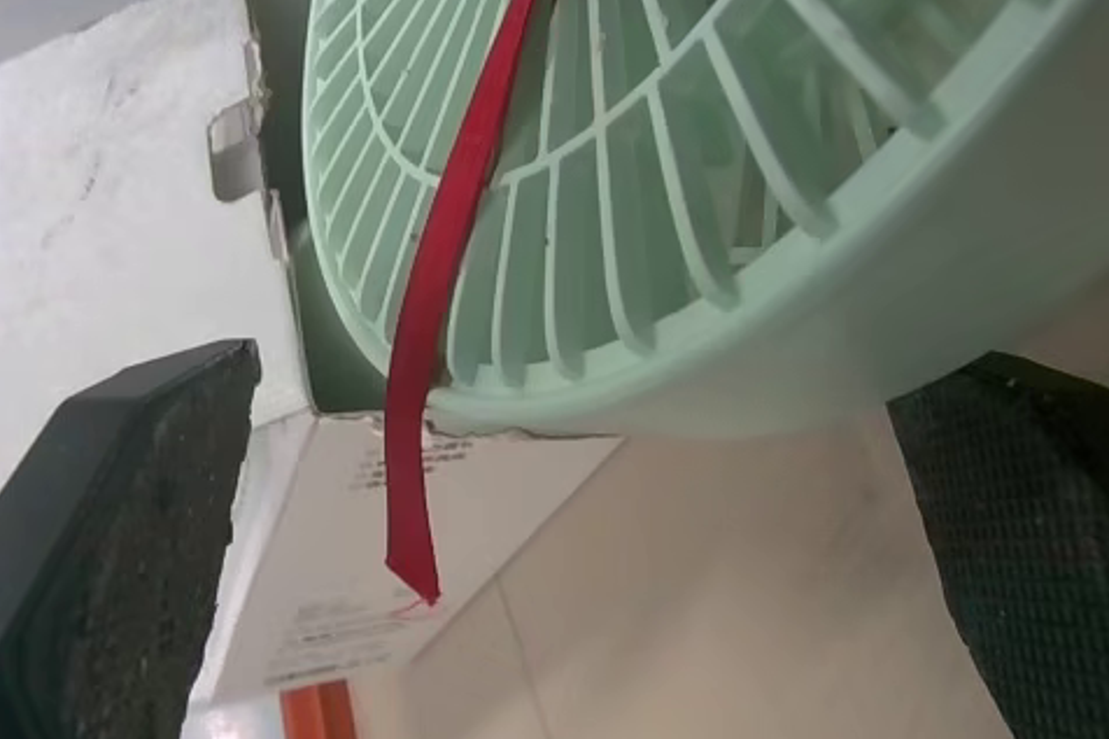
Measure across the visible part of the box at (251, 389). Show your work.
True size ≈ 23.8 cm
Endpoints: (29, 54), (421, 644)
Apparent size = √((421 − 29)² + (644 − 54)²) = 708 px
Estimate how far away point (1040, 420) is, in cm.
7.2
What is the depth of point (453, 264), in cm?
9.3
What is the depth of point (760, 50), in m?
0.068
